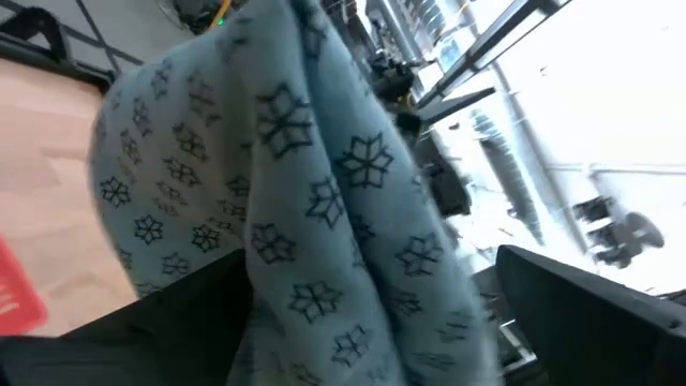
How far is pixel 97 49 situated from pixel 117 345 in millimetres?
2738

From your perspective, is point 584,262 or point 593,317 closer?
point 593,317

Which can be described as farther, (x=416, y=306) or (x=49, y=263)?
(x=49, y=263)

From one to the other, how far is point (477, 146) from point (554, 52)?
1.345 meters

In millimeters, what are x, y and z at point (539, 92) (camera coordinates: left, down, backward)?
(-2136, -1144, -3796)

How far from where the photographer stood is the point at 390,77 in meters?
0.986

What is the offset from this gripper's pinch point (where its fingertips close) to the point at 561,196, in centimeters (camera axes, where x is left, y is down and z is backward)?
(-249.5, -1.7, -390.1)

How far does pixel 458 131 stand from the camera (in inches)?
180.48

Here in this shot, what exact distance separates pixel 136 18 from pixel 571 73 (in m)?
4.047

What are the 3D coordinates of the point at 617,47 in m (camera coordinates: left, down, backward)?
(-2.346, -1.283, -2.961)

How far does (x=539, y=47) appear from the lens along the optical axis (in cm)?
353.2

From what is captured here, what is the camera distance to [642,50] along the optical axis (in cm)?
281.0

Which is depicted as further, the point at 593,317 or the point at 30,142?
the point at 30,142

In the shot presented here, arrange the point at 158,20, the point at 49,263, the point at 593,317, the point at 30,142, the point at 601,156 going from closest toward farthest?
the point at 593,317 → the point at 49,263 → the point at 30,142 → the point at 158,20 → the point at 601,156

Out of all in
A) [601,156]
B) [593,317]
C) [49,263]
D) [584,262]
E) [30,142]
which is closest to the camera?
[593,317]

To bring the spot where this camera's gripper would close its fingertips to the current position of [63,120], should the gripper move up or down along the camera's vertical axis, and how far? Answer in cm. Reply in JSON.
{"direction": "up", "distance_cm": 11.3}

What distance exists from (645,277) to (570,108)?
6.187ft

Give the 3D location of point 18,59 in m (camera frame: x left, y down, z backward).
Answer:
(0.381, -0.160, -0.401)

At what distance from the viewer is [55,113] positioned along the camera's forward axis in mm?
418

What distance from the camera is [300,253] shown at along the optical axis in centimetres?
7.4

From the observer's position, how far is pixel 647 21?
267.7cm

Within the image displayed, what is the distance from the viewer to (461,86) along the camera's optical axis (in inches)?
152.56

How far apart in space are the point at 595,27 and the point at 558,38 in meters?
0.344

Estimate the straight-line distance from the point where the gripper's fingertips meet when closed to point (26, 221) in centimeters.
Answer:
37.2

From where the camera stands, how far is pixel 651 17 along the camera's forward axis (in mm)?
2649

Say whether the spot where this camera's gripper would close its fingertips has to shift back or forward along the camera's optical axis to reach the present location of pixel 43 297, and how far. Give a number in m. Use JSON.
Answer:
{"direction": "forward", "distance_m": 0.192}

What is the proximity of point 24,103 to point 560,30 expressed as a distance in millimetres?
4058
